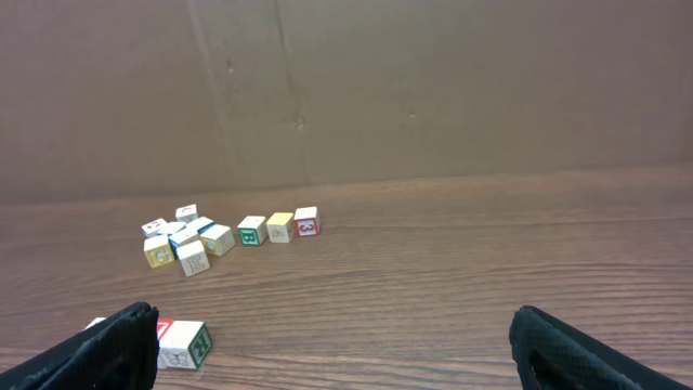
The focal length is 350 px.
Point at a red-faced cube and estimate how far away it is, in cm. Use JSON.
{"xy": [306, 217], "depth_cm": 48.2}
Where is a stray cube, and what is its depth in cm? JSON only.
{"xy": [218, 237], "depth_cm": 46.7}
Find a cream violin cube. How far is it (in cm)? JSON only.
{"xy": [191, 252], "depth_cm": 43.7}
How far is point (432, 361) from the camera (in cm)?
29.0
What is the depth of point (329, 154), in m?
0.624
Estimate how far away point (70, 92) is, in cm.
65.9
